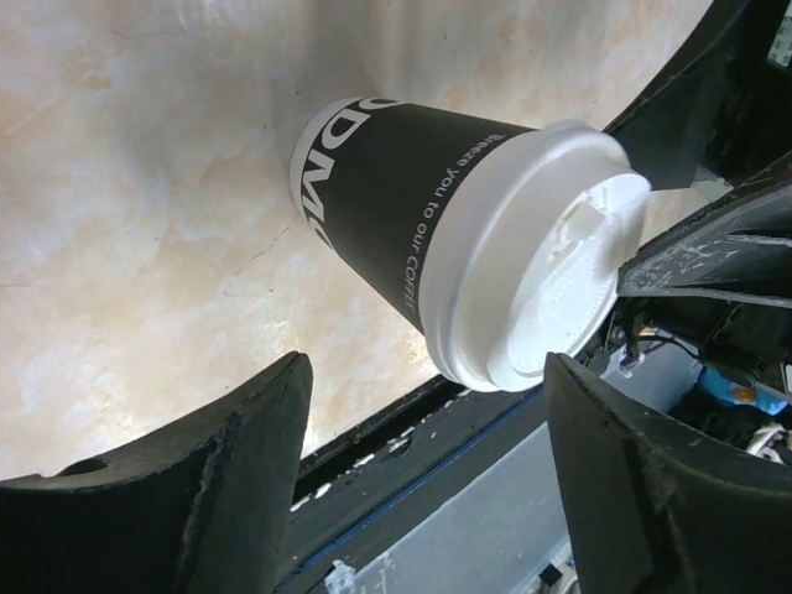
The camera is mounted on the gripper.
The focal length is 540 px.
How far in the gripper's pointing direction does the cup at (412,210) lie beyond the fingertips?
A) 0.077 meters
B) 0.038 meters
B)
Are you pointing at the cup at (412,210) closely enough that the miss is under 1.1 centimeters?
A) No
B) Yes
A)
